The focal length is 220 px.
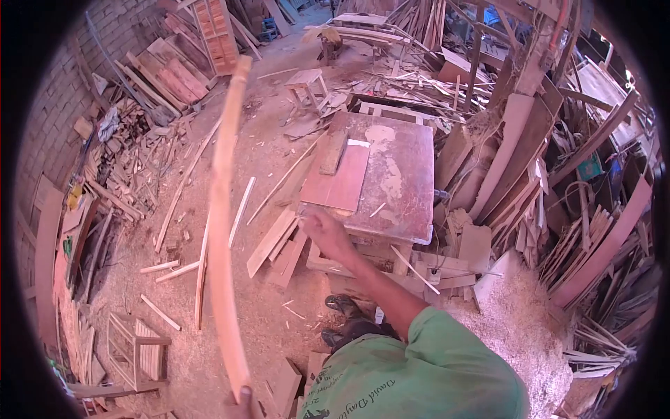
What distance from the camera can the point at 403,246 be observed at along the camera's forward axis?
2.879 feet

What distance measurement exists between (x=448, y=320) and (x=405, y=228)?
501mm

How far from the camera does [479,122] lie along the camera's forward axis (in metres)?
1.005

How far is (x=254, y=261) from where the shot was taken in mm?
1419

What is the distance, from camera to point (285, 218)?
152.9cm

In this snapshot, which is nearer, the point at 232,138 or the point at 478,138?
the point at 232,138

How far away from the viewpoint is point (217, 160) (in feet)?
1.421

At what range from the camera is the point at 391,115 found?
1.233 metres

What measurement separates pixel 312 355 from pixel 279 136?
1.988 m

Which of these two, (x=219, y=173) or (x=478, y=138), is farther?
(x=478, y=138)

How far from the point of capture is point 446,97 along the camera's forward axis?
2.044m

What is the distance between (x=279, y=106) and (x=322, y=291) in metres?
2.156

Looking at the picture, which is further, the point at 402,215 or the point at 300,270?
the point at 300,270

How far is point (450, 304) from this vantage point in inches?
51.69

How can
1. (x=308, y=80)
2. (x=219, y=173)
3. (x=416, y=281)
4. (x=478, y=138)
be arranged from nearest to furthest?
1. (x=219, y=173)
2. (x=416, y=281)
3. (x=478, y=138)
4. (x=308, y=80)

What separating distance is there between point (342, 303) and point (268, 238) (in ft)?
2.327

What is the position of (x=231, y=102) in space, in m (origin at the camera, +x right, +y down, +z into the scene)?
(-0.315, -0.322, 0.492)

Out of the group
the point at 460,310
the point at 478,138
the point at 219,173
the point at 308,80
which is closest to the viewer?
the point at 219,173

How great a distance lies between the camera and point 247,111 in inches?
89.30

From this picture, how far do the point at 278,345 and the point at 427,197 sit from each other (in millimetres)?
1374

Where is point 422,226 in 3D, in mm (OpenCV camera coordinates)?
(323, 47, 813)

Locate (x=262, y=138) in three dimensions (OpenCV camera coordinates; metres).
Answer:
(-0.845, -0.814, 2.076)

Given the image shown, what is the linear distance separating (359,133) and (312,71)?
4.454 feet
